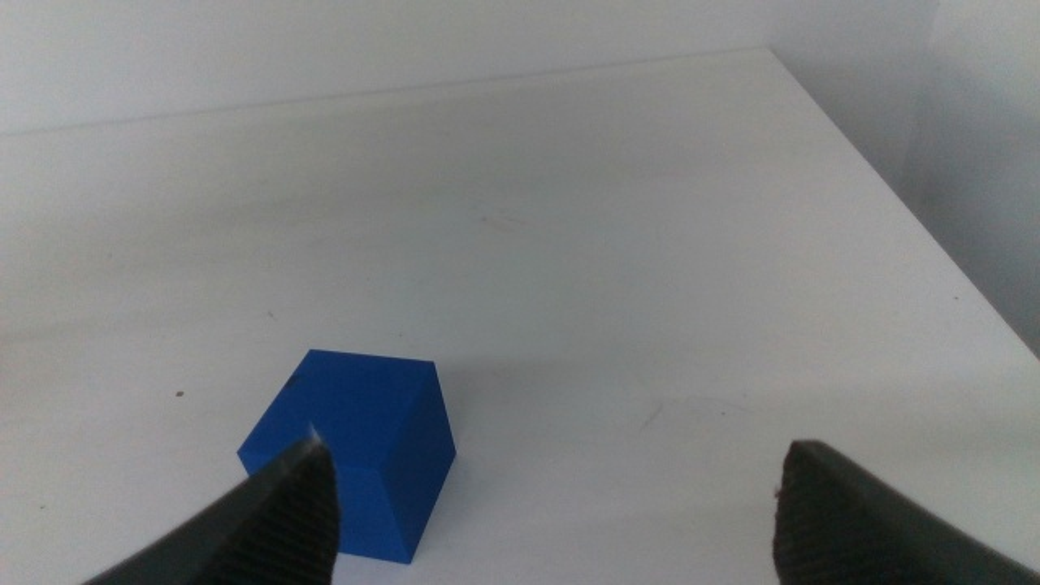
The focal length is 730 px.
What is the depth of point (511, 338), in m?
0.338
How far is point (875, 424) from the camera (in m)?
0.274
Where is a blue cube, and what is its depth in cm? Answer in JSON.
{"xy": [359, 398], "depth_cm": 24.5}
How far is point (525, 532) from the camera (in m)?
0.255
